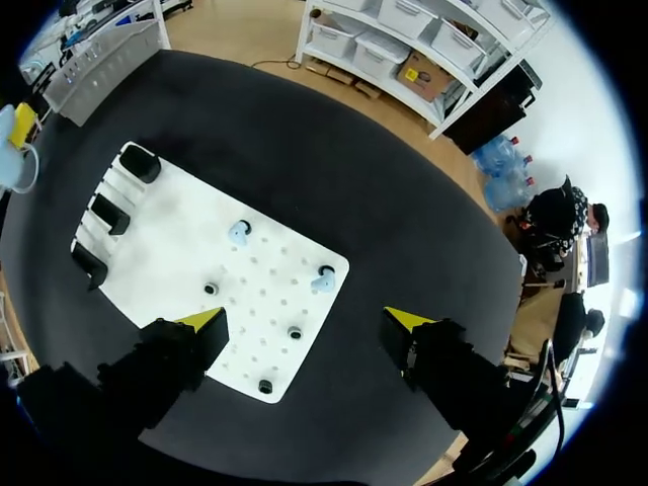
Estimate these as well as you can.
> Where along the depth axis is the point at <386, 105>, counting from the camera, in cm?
126.1 cm
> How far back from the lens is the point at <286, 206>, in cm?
20.2 cm
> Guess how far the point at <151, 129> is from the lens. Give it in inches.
7.4 in
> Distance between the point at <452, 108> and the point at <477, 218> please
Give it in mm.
1587 mm
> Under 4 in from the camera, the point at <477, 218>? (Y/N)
N
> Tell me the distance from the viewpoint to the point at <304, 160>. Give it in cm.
21.5 cm
